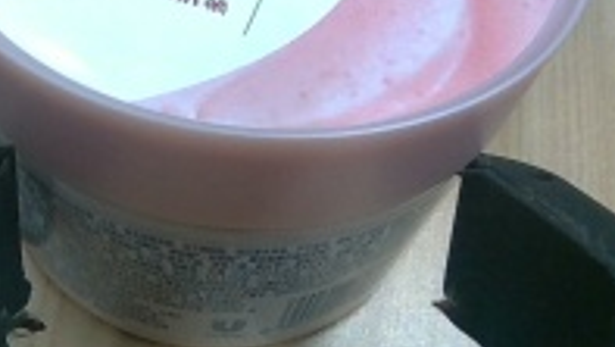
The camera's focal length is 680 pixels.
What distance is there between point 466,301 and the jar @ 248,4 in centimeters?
Close to 5.1 centimeters.

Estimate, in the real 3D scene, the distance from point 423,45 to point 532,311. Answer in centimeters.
The distance is about 3.4 centimeters.

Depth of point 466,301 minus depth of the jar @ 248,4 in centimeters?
Point 466,301 is farther by 2.2 centimeters.

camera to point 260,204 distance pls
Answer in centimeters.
It's 7.6 centimeters away.

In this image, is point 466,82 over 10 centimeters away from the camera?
no

